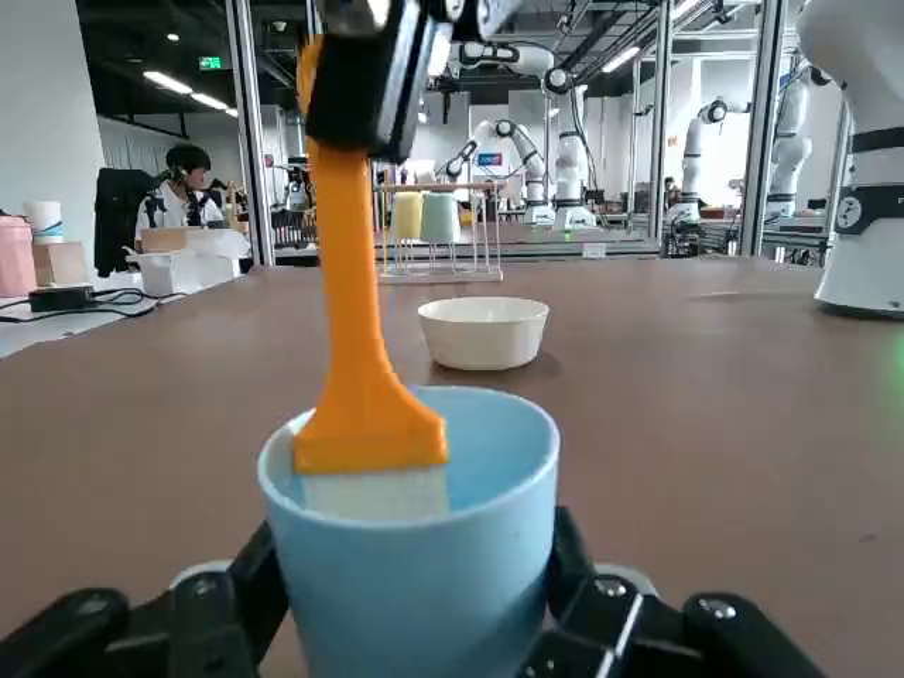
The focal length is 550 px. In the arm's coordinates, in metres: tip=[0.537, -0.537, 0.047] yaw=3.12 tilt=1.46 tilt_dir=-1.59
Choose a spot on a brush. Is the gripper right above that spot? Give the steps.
Brush: pixel (363, 339)
Spot straight below the gripper: (425, 524)
Error right in the picture ≈ -0.008 m
Error up in the picture ≈ -0.024 m (measured in the arm's xy plane; from this camera angle, the point appears above the landing spot)
Picture right, in the arm's axes = (cos(yaw), sin(yaw)) = (cos(3.12), sin(3.12)) = (-1.000, 0.022)
Picture up, in the arm's axes = (-sin(yaw), cos(yaw)) = (-0.022, -1.000)
Move = error right * picture right + error up * picture up = -0.008 * (-1.000, 0.022) + (-0.024) * (-0.022, -1.000) = (0.009, 0.024) m
New position = tip + move = (0.537, -0.537) + (0.009, 0.024) = (0.546, -0.513) m
Distance to move = sqrt(0.009^2 + 0.024^2) = 0.026 m
Lined up (within 0.02 m)? 0.026 >= 0.02, so no
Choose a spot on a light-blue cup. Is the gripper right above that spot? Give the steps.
Light-blue cup: pixel (415, 567)
Spot straight below the gripper: (425, 524)
Error right in the picture ≈ 0.002 m
Error up in the picture ≈ -0.051 m
Picture right, in the arm's axes = (cos(yaw), sin(yaw)) = (cos(3.12), sin(3.12)) = (-1.000, 0.022)
Picture up, in the arm's axes = (-sin(yaw), cos(yaw)) = (-0.022, -1.000)
Move = error right * picture right + error up * picture up = 0.002 * (-1.000, 0.022) + (-0.051) * (-0.022, -1.000) = (-0.001, 0.051) m
New position = tip + move = (0.537, -0.537) + (-0.001, 0.051) = (0.536, -0.486) m
Distance to move = sqrt((-0.001)^2 + 0.051^2) = 0.051 m
Lined up (within 0.02 m)? 0.051 >= 0.02, so no
